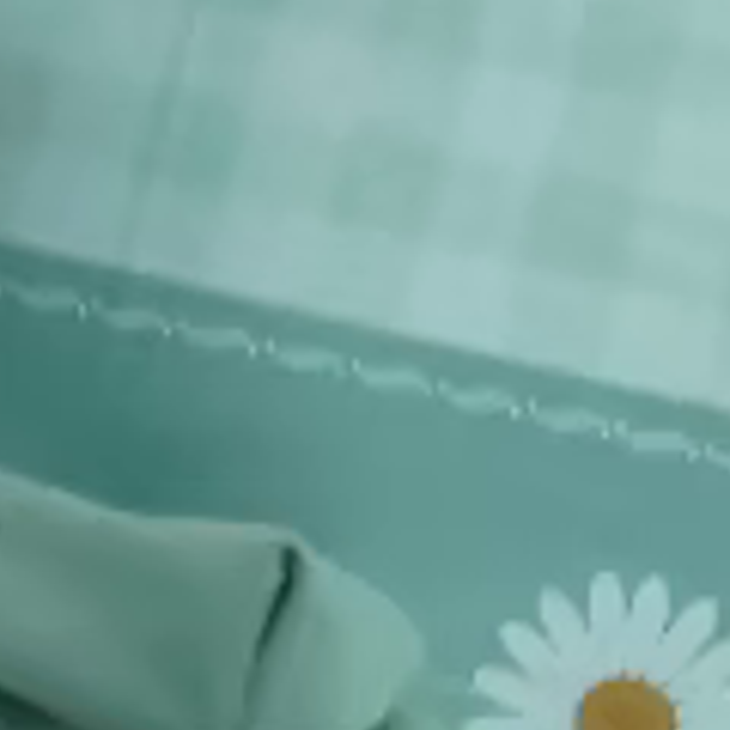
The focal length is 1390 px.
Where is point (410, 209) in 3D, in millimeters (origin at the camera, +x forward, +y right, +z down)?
(574, 18, -62)

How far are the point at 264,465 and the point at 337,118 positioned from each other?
0.14 m

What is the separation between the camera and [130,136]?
0.57 meters

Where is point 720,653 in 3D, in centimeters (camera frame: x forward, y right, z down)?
(54.9, 13.7, 11.2)

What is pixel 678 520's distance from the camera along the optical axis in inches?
21.96

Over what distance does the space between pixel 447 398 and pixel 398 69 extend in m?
0.14

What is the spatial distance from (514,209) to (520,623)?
0.541 ft

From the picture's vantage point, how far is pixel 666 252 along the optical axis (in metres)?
0.58

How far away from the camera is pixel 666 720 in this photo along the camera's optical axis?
0.54m

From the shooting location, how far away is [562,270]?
1.883ft

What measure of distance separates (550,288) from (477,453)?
7.2 cm

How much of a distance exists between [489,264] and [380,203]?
1.97 inches

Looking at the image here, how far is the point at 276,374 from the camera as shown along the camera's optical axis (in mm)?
556

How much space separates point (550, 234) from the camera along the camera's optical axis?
0.58 m

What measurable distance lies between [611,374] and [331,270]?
0.386 ft

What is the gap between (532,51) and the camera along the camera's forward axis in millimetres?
591

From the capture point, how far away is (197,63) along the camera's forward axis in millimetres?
579

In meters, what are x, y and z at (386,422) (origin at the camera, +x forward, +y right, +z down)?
(0.555, 0.008, 0.023)
